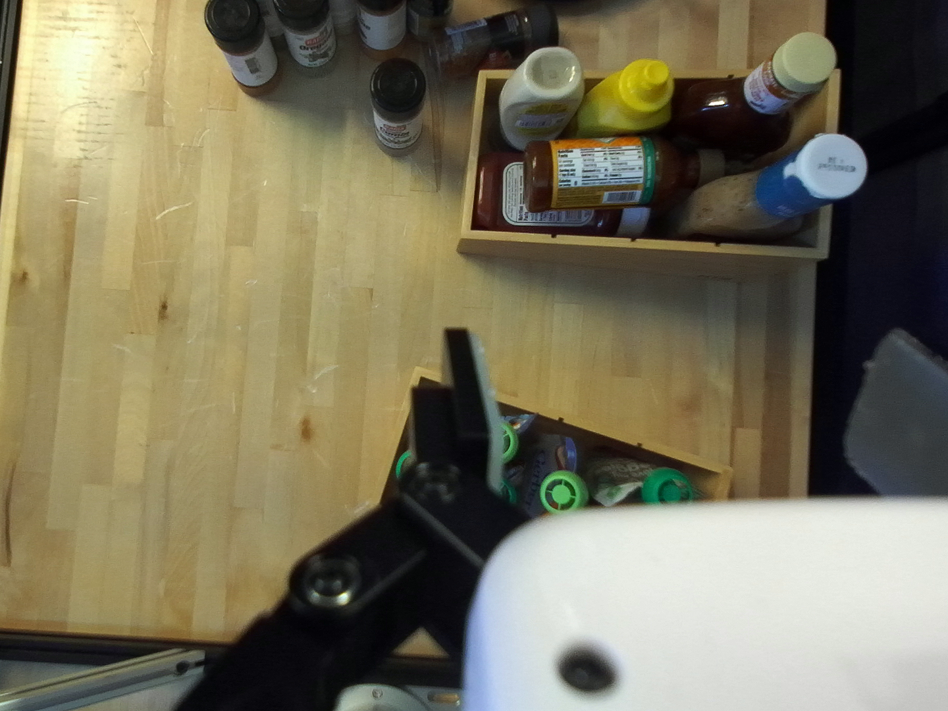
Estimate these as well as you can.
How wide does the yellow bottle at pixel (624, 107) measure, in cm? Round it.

Something like 5cm.

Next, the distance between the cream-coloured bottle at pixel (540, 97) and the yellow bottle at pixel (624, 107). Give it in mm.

Close to 64mm.

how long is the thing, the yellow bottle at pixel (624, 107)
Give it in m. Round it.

0.07m, roughly.

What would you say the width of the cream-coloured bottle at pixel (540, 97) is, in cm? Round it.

About 6cm, judging by the image.

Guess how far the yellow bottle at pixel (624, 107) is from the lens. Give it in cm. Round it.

About 51cm from the camera.

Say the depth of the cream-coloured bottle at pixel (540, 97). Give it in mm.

I'd say 505mm.

